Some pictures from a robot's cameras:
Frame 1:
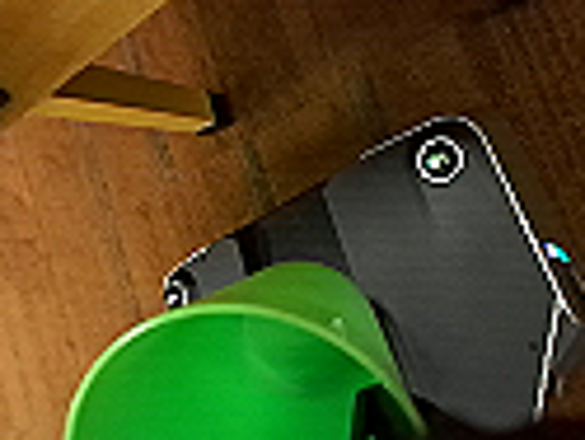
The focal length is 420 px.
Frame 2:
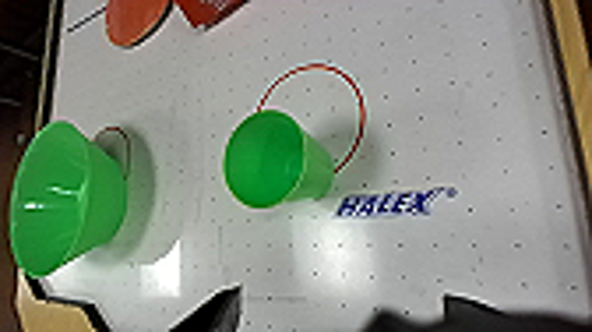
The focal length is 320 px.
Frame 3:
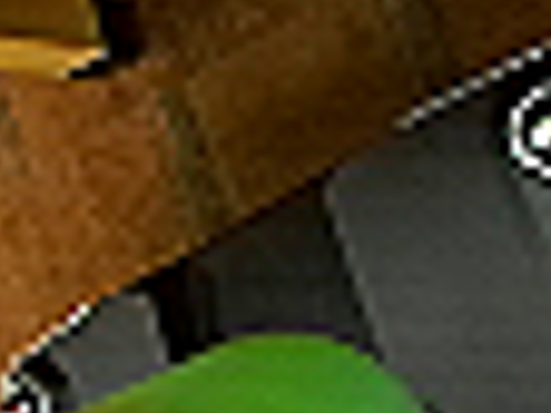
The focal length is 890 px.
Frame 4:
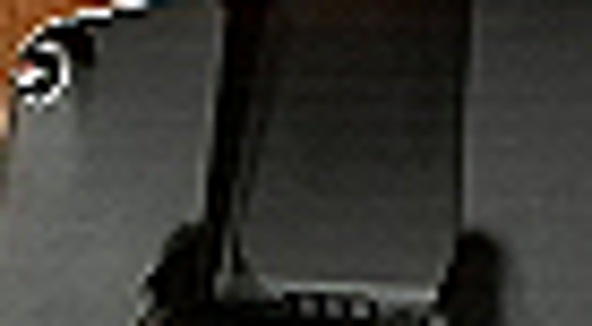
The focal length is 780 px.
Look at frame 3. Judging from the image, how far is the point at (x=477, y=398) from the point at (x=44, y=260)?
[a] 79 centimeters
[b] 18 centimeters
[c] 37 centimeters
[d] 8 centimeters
a
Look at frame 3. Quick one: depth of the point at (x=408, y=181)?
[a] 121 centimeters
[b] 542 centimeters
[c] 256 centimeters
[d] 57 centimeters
d
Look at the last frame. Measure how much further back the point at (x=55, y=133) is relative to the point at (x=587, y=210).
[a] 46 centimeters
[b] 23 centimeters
b
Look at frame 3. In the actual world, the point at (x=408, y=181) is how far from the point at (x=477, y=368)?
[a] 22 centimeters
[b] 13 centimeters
b
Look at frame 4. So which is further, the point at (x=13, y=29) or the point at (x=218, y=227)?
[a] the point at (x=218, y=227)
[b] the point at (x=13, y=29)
b
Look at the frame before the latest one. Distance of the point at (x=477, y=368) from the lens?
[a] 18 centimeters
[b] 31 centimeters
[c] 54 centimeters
c
